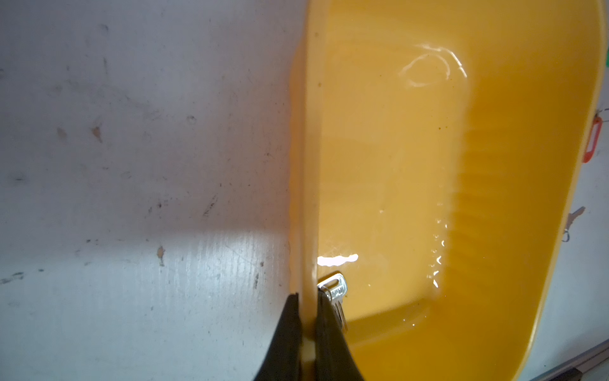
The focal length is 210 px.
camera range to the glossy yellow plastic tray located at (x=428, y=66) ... 14.1 cm
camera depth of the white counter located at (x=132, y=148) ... 10.2 cm
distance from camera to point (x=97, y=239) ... 10.4 cm
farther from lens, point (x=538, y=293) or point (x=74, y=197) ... point (x=538, y=293)
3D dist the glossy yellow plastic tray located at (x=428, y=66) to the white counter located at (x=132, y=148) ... 17.9 cm
